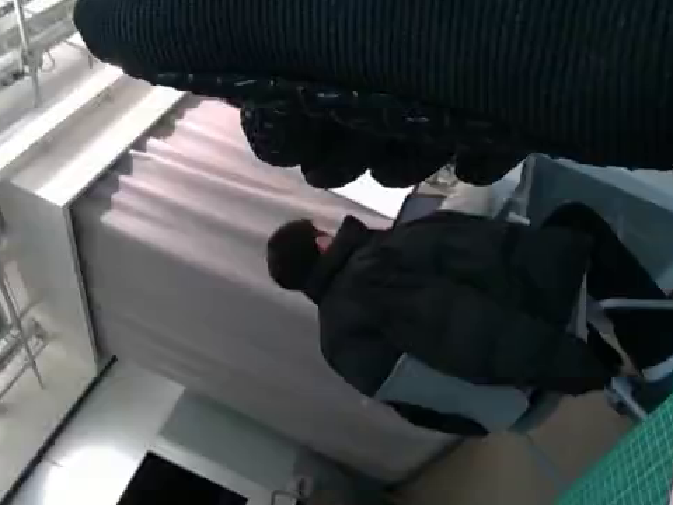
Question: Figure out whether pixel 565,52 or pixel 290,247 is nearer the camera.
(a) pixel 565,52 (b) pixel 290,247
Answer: a

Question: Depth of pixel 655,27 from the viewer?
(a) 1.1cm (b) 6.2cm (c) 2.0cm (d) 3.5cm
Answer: b

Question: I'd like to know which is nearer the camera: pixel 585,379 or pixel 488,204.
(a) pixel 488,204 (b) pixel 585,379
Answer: b

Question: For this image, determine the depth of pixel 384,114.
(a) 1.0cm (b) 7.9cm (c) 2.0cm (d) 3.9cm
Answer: b

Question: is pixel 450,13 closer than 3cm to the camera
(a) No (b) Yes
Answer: a

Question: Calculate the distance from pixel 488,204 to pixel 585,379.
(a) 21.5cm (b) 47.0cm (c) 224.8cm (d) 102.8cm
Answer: b

